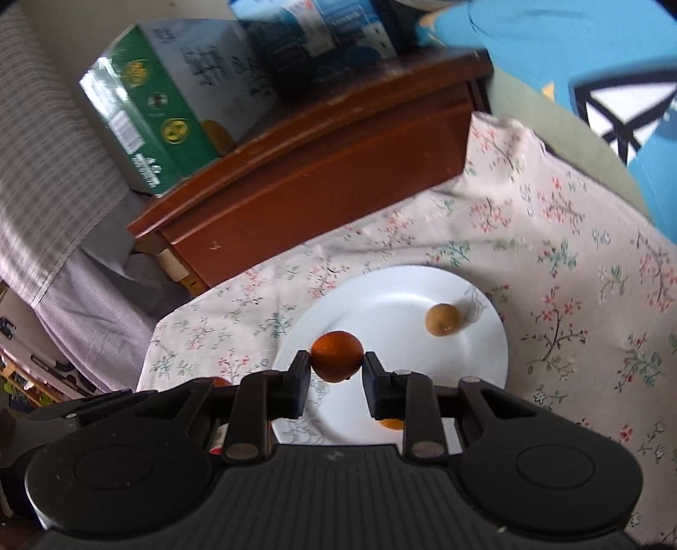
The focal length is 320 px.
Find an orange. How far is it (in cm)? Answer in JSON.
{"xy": [337, 352], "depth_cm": 13.8}
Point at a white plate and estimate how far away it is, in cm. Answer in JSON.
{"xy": [381, 306], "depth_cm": 29.9}
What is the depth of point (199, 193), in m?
0.340
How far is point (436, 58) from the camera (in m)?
0.270
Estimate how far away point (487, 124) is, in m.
0.256
